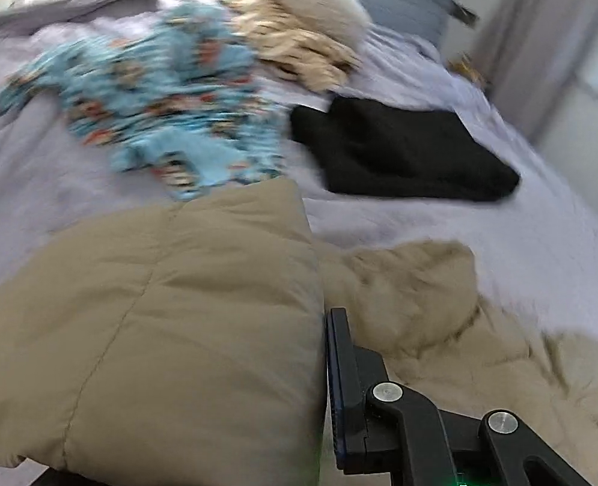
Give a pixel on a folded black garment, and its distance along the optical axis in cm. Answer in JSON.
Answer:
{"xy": [403, 149], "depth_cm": 58.0}

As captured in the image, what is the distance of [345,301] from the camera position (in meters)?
0.328

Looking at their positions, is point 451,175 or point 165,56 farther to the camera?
point 451,175

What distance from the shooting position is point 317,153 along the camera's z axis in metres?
0.574

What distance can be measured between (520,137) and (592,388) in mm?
944

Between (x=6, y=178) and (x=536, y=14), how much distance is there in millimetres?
2029

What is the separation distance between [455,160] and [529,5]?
1.458 m

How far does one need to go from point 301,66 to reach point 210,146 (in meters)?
0.438

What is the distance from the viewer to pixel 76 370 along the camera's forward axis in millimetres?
69

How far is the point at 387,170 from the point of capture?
0.577 meters

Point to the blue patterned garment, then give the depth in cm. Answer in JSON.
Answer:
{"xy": [164, 102], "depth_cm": 48.8}

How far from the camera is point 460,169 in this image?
642 mm

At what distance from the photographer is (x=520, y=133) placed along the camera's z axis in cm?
149.1

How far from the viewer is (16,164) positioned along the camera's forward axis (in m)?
0.378

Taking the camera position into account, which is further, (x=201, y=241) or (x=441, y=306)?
(x=441, y=306)

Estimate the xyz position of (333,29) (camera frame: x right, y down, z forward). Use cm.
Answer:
(8.0, -51.5, 79.4)

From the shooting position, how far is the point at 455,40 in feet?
5.514

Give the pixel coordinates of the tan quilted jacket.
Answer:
(140, 325)

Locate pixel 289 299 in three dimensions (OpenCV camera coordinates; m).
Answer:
(-0.003, 0.016, 0.105)

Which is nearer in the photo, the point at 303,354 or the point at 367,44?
the point at 303,354
